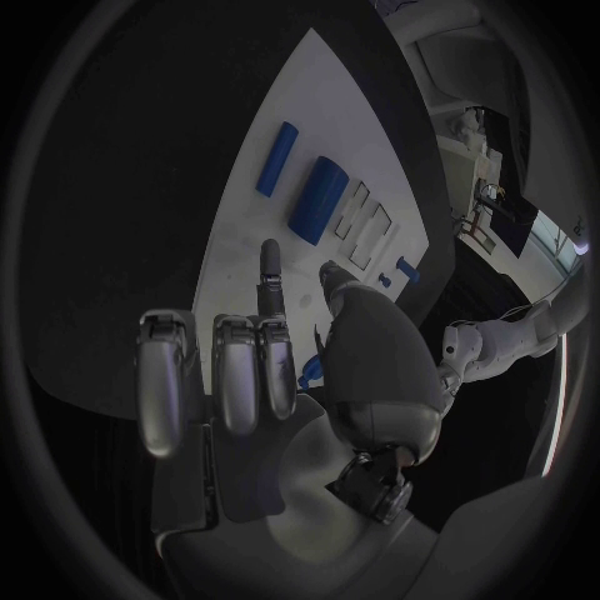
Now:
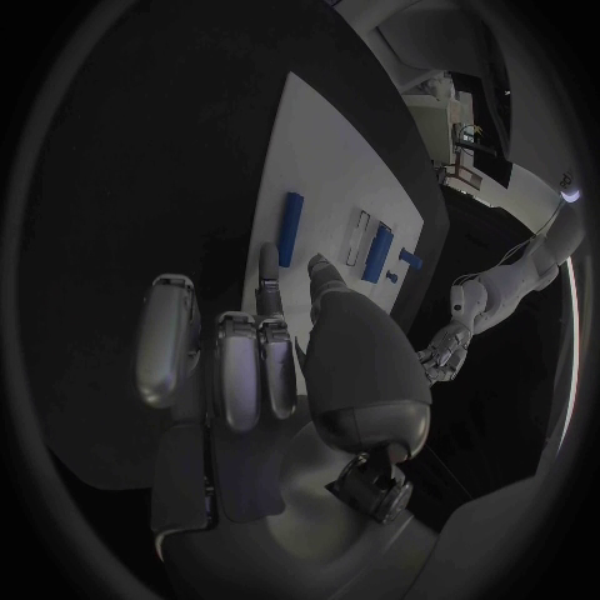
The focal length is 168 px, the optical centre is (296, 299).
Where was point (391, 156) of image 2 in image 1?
[404, 151]
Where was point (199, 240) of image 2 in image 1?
[187, 139]
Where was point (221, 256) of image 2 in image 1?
[204, 163]
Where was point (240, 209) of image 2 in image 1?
[233, 124]
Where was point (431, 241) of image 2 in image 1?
[434, 273]
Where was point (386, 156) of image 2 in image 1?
[398, 147]
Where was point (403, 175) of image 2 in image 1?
[414, 178]
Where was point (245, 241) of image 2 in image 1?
[230, 157]
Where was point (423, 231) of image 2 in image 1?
[426, 255]
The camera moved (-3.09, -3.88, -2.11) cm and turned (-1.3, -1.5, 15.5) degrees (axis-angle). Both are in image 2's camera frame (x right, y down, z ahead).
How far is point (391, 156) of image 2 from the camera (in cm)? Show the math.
Same point in image 1: (404, 151)
Lens distortion: too large to triangulate
Depth ≈ 17.9 cm
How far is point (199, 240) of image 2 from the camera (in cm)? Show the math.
Same point in image 1: (187, 139)
Lens distortion: too large to triangulate
Depth ≈ 11.2 cm
